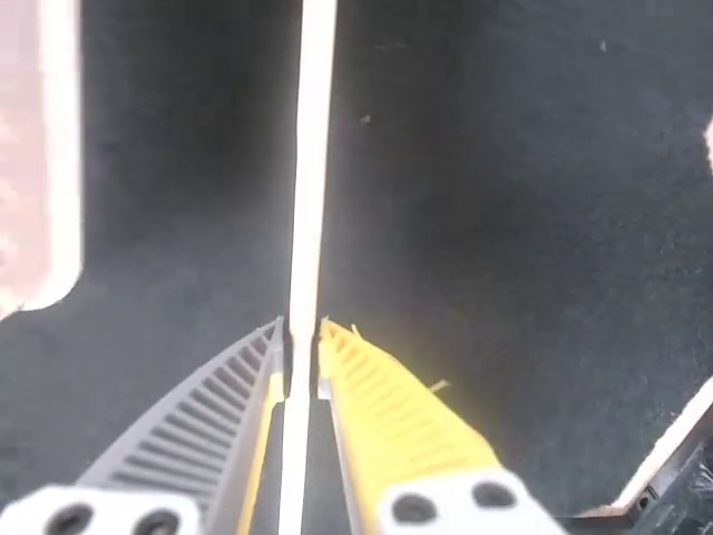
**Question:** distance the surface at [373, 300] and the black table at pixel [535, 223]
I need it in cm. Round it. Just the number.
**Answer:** 6

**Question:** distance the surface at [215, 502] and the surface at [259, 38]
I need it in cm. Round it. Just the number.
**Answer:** 13

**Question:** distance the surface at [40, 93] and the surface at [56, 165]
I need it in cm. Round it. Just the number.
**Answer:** 2

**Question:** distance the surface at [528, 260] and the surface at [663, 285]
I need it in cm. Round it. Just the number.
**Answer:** 4

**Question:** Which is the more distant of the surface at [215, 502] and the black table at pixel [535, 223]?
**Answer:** black table at pixel [535, 223]

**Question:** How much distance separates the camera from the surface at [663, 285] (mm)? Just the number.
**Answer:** 161

